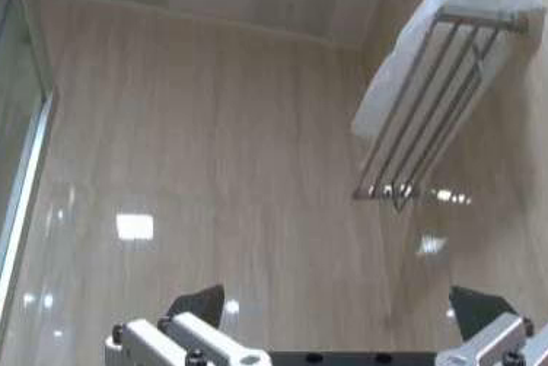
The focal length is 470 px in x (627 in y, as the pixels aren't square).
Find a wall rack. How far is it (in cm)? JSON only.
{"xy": [433, 98], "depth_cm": 111.6}
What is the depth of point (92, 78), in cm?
159.2
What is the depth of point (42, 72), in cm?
142.7
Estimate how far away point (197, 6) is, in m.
1.770
